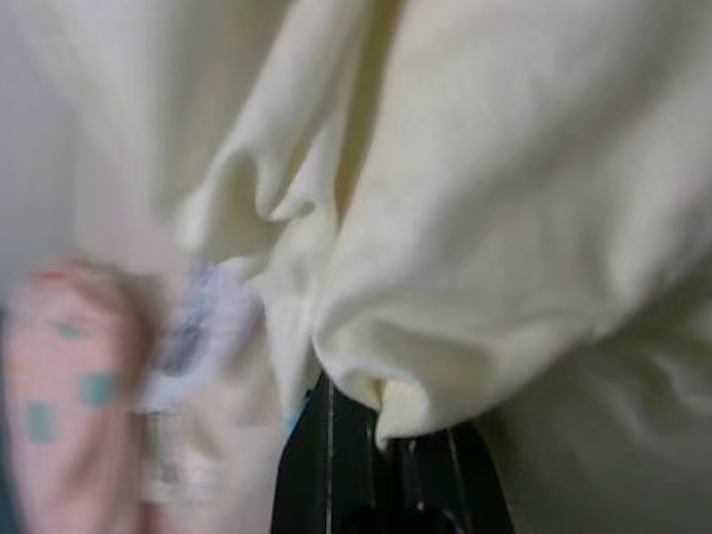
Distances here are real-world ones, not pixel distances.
Prompt: Next, the distance between the spot at pixel (398, 461) and the spot at pixel (343, 452).
Response: 7 mm.

Prompt: So how far away from us is the spot at pixel (464, 306) in this picture?
Response: 67 mm.

Prompt: how far is it the spot at pixel (433, 384) to the spot at pixel (402, 384)
Response: 4 mm.

Prompt: Compute the depth of the spot at pixel (343, 452) in camera coordinates.
Response: 70 mm.

